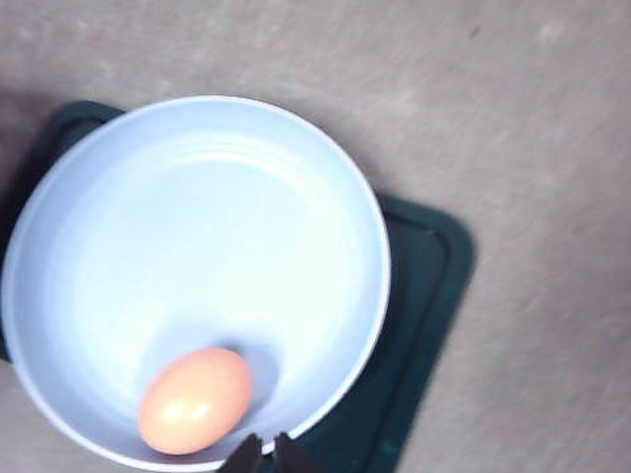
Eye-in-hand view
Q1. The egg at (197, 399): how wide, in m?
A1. 0.042 m

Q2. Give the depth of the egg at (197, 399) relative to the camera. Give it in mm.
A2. 271 mm

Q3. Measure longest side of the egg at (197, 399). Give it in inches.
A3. 2.3 in

